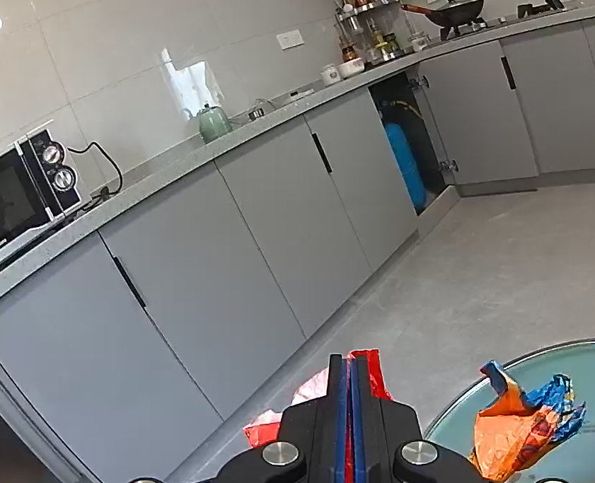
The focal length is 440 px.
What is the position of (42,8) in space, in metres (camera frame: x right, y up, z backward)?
(-1.038, 0.926, -1.341)

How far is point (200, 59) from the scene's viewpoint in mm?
1808

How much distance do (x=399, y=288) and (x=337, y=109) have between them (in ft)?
2.32

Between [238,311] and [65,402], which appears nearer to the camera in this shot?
[65,402]

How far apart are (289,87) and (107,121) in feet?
3.15

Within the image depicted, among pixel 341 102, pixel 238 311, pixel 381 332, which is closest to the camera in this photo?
pixel 238 311

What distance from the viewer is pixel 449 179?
83.60 inches

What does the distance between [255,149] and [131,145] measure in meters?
0.62

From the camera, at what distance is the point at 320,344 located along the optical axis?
148.3 cm

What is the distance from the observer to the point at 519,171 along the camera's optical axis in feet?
6.05

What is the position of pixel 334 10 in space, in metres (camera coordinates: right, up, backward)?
(0.187, 1.376, -2.347)

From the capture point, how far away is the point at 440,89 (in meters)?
1.90

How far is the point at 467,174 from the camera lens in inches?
80.51

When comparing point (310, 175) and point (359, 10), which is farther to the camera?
point (359, 10)

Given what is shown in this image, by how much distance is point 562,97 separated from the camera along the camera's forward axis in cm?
151.9

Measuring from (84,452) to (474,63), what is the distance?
2025 mm

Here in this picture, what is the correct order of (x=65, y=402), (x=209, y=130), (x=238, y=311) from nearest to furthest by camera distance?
1. (x=65, y=402)
2. (x=238, y=311)
3. (x=209, y=130)

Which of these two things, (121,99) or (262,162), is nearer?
(262,162)

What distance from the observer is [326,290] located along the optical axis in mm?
1482

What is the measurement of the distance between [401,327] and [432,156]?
1092mm

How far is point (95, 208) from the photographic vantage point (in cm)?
96.8

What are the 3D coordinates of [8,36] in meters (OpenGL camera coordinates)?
(-1.126, 0.783, -1.263)

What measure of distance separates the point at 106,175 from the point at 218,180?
2.015 feet
